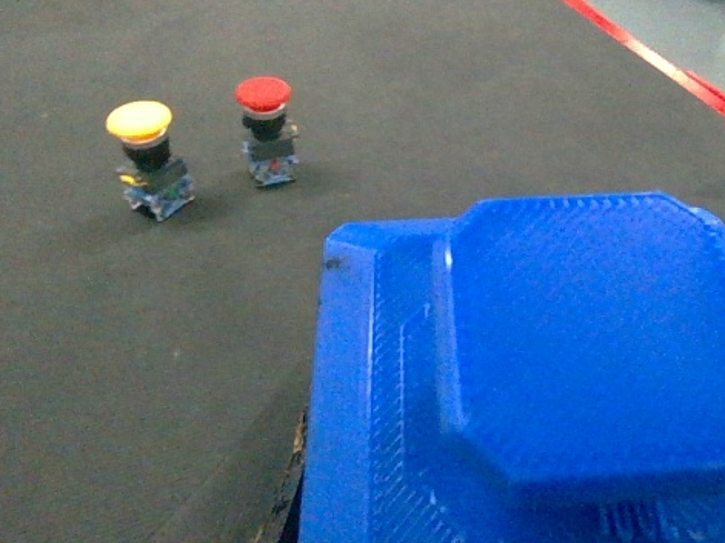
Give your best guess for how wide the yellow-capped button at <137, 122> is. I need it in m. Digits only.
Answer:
0.038
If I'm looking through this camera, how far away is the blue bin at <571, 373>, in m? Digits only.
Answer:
0.062
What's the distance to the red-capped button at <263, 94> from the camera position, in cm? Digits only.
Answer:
43.7
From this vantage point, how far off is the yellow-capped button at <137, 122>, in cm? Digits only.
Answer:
39.9
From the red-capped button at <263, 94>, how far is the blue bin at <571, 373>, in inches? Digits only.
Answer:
16.2
